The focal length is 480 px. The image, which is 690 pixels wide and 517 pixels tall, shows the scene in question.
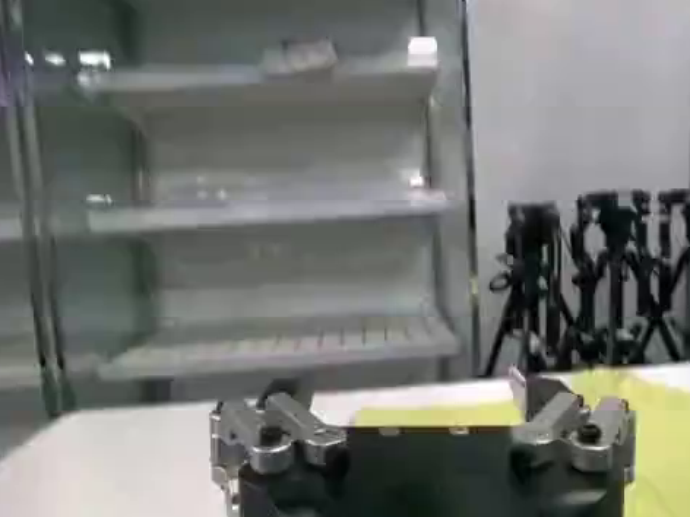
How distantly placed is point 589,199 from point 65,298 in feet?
4.423

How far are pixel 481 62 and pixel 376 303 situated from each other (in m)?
0.940

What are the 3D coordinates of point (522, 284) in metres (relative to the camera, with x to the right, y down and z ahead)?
(0.508, 0.073, 1.338)

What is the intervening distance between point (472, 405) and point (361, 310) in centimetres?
91.7

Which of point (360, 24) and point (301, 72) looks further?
point (360, 24)

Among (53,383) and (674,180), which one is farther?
(674,180)

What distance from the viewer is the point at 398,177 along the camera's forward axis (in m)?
1.587

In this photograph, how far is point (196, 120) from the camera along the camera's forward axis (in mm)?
1568

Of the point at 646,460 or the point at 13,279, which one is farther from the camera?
the point at 13,279

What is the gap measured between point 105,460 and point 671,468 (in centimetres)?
63.5

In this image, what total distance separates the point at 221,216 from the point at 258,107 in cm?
48.7

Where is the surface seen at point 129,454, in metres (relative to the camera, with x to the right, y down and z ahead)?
(-0.264, 0.242, 0.612)

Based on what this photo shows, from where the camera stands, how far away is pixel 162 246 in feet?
5.130

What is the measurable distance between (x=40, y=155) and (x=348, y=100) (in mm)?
818

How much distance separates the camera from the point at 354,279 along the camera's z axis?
1564 millimetres

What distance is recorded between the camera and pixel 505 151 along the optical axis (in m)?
1.721

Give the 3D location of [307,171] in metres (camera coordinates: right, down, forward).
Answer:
(-0.116, -0.281, 1.581)

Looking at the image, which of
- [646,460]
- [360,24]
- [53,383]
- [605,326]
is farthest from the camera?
[360,24]

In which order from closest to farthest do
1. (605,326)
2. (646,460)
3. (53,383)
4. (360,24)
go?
(646,460) < (53,383) < (605,326) < (360,24)

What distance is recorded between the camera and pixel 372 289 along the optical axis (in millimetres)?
1567

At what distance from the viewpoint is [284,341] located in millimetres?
1296

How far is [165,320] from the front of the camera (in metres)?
1.576

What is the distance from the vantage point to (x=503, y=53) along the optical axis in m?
1.692
